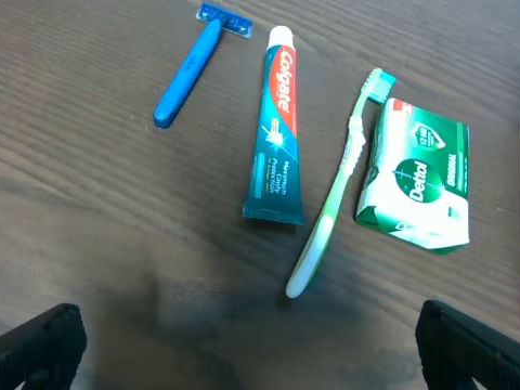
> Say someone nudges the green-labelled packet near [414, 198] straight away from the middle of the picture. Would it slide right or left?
right
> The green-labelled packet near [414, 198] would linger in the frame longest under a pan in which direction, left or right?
right
